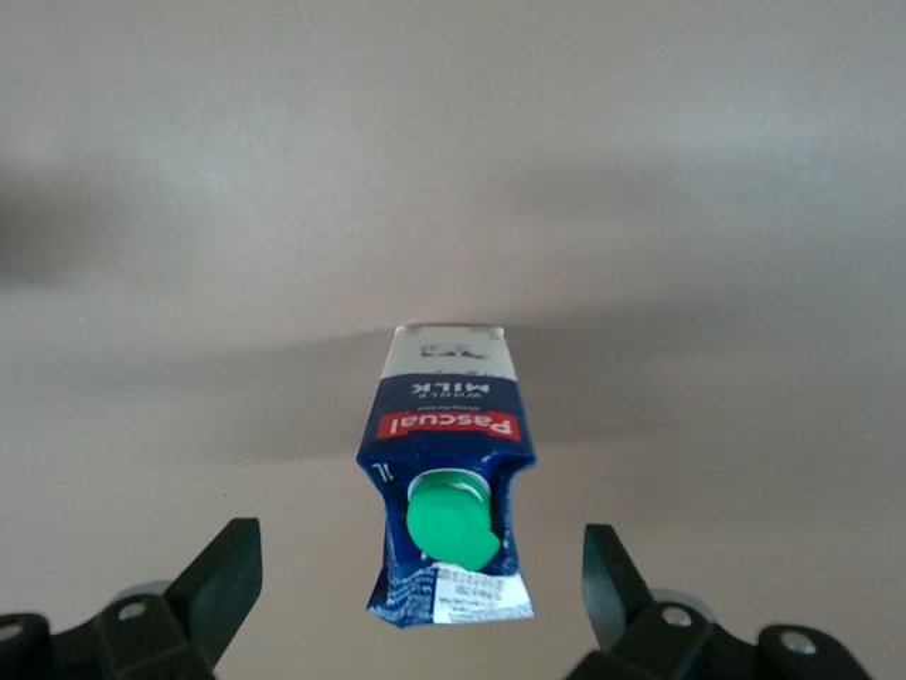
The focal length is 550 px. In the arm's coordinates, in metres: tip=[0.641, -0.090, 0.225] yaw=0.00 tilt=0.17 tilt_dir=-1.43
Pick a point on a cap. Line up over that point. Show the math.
Cap: at (448, 517)
Where the gripper would land: (425, 503)
Error right in the picture ≈ 0.007 m
Error up in the picture ≈ -0.005 m
Picture right, in the arm's axes = (cos(yaw), sin(yaw)) = (cos(0.00), sin(0.00)) = (1.000, 0.000)
Picture up, in the arm's axes = (-sin(yaw), cos(yaw)) = (0.000, 1.000)
Move = error right × picture right + error up × picture up = 0.007 × (1.000, 0.000) + (-0.005) × (0.000, 1.000) = (0.007, -0.005) m
New position = tip + move = (0.641, -0.090) + (0.007, -0.005) = (0.648, -0.095) m
Length of the move = √(0.007² + (-0.005)²) = 0.009 m
Already lined up (within 0.02 m)? 0.009 < 0.02, so yes
